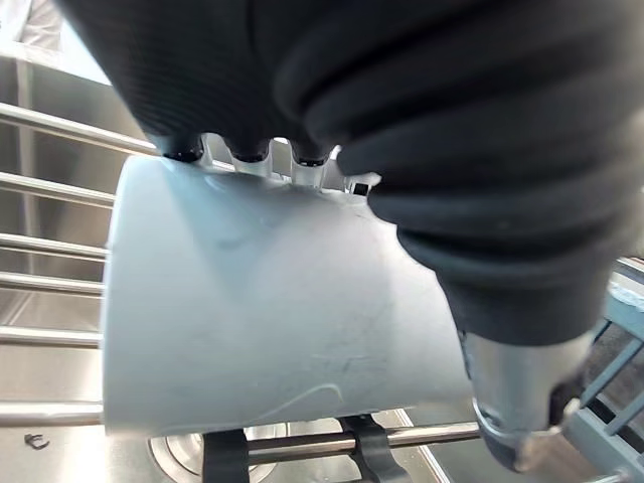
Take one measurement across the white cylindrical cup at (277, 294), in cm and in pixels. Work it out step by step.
Actual size ≈ 8.1 cm
Edges: (267, 179), (289, 420)
Size in the image = √((289 − 267)² + (420 − 179)²) = 242 px
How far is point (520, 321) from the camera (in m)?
0.059
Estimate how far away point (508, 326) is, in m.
0.061
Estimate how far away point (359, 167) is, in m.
0.065
